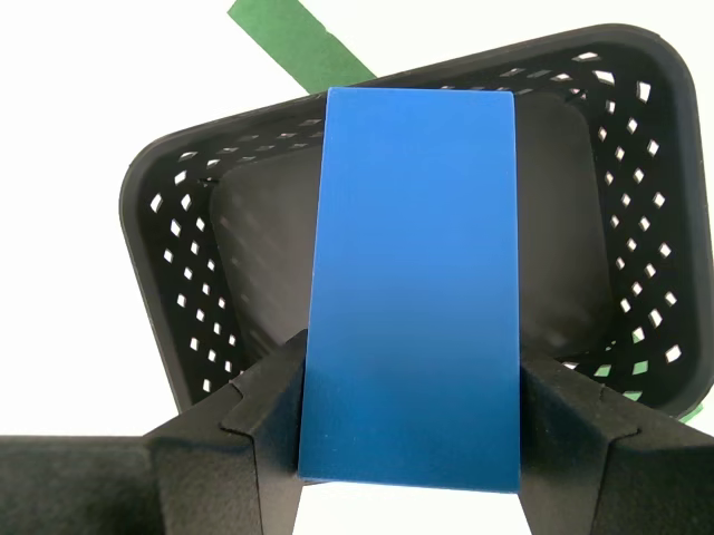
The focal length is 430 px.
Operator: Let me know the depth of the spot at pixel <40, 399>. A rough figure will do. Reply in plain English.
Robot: The spot at pixel <40, 399> appears at a camera distance of 9 inches.
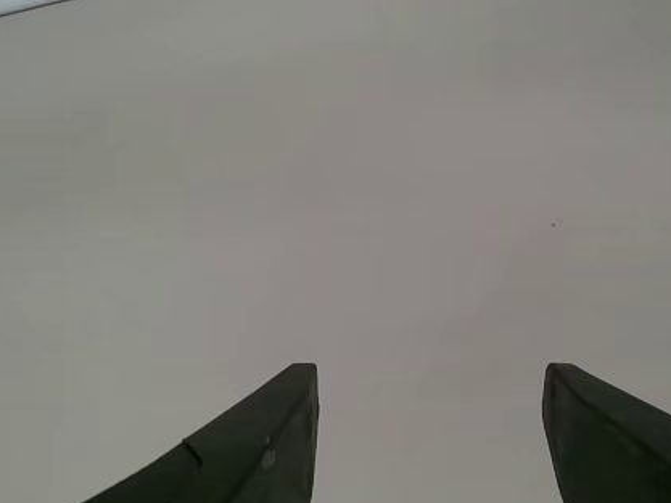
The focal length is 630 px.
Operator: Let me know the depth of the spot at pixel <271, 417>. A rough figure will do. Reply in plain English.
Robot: The spot at pixel <271, 417> appears at a camera distance of 3 inches.
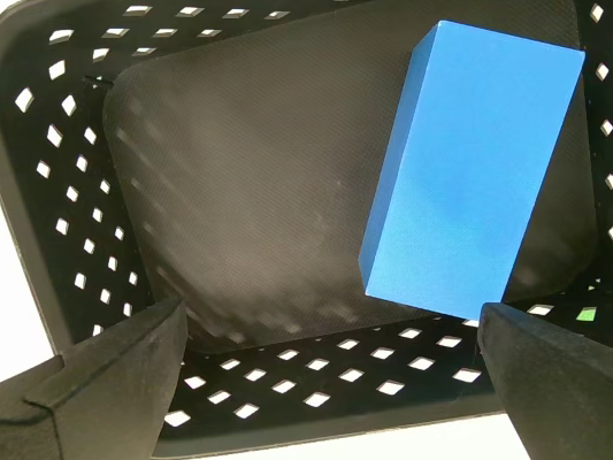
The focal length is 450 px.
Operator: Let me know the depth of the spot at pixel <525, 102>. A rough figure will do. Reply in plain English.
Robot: The spot at pixel <525, 102> appears at a camera distance of 5 inches.
